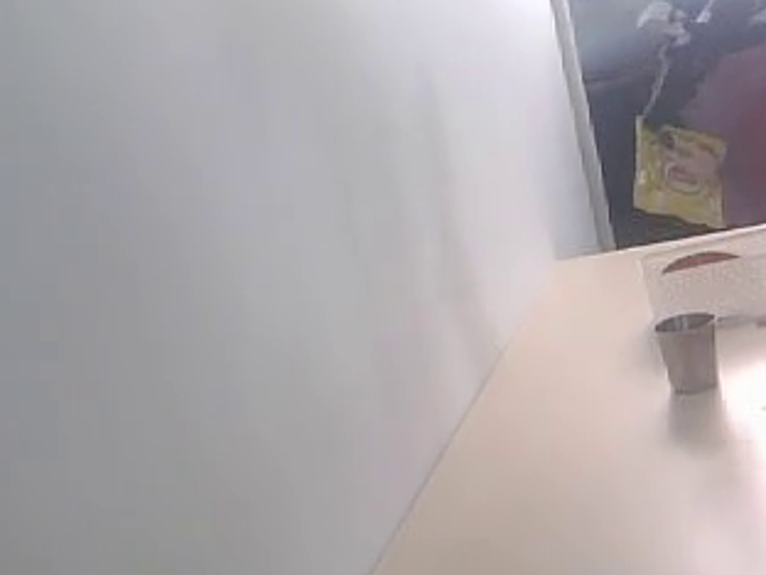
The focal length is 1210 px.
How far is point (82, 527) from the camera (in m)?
0.631
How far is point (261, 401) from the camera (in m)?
0.831
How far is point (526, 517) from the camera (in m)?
1.062
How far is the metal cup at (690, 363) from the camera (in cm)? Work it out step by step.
Real span ≈ 8.1 cm
Endpoints: (684, 316), (694, 391)
Span in the image = sqrt((694 - 684)^2 + (391 - 316)^2) = 76 px
Distance = focal length * real span / span in the image = 1210 * 8.1 / 76 = 129.0 cm
